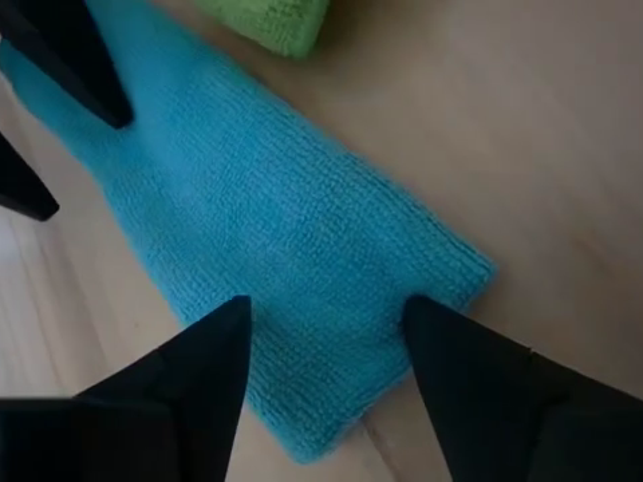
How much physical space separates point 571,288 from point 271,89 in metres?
0.105

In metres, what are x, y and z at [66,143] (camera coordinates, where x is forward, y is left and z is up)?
(0.185, 0.112, 0.043)

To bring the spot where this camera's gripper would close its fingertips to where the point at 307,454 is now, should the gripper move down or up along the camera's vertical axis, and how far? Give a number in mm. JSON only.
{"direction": "down", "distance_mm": 39}

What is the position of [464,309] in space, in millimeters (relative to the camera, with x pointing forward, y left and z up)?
(107, -34, -17)

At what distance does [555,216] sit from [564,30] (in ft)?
0.137

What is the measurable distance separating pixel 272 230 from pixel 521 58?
0.261ft

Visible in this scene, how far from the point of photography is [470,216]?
11.0cm

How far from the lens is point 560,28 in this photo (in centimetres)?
10.0

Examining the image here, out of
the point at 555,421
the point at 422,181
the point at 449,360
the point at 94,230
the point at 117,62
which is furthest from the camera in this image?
the point at 94,230

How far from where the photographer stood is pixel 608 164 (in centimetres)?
9.5

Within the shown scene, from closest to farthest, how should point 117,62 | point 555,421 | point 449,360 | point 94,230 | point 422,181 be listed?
1. point 555,421
2. point 449,360
3. point 422,181
4. point 117,62
5. point 94,230

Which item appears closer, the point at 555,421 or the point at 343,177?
the point at 555,421

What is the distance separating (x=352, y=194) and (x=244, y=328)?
0.050m

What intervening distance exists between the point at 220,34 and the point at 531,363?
0.484 feet

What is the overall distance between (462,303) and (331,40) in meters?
0.086

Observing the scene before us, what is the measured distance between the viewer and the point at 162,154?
0.156 metres

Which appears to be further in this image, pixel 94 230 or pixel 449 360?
pixel 94 230

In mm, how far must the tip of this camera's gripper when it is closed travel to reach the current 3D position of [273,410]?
37

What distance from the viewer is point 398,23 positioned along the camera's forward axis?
0.121 meters

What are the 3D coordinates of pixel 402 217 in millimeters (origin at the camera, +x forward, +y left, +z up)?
(115, -21, 6)

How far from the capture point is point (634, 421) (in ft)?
0.153

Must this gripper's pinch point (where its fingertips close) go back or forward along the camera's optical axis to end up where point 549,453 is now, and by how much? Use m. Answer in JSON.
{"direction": "back", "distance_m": 0.051}

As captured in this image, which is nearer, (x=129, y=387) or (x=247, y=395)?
(x=129, y=387)

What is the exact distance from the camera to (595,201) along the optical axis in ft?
0.316

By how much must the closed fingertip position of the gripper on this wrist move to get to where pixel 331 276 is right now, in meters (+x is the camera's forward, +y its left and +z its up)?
(0.014, 0.002, 0.010)

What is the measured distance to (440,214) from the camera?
0.114m

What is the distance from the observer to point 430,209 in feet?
0.378
